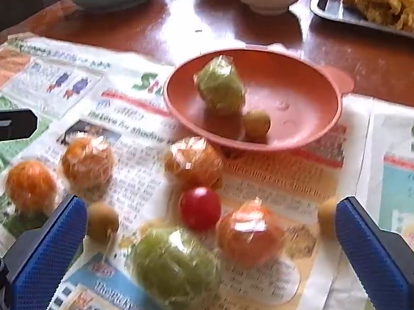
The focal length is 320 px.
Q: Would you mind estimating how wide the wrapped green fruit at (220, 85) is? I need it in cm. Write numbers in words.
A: four centimetres
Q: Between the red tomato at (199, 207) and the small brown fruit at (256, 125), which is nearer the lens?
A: the red tomato
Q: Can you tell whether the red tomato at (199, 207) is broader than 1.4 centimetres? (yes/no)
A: yes
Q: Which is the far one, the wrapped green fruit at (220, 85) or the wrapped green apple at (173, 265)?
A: the wrapped green fruit
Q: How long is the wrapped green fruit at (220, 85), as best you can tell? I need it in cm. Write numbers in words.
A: five centimetres
